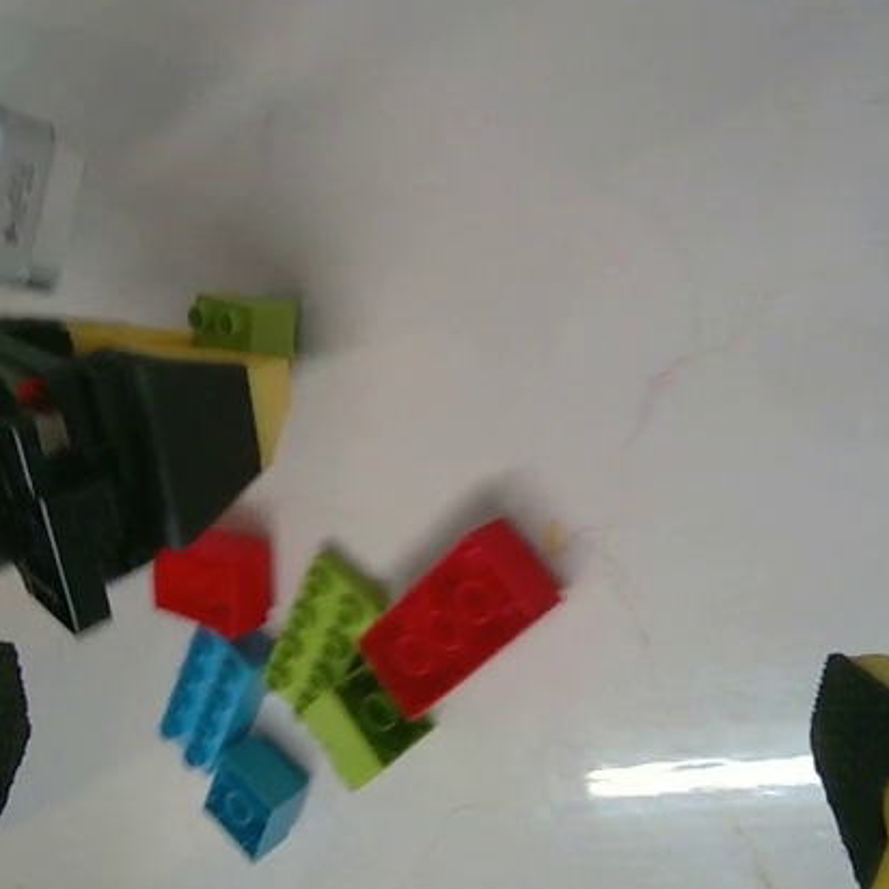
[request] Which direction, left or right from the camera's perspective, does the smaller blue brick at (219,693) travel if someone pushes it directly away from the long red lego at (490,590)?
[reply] left
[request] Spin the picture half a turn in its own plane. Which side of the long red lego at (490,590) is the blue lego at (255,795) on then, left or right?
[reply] right
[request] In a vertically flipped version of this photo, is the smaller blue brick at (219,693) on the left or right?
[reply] left
